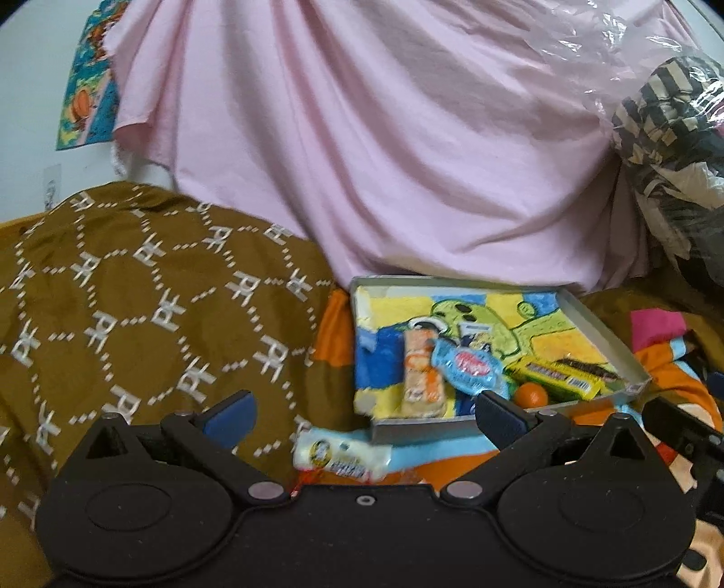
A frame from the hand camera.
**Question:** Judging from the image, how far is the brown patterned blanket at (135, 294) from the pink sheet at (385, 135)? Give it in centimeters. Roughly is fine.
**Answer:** 39cm.

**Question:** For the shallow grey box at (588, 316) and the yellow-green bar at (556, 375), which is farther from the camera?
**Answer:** The shallow grey box.

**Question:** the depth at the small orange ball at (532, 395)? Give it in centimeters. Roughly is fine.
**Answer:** 29cm.

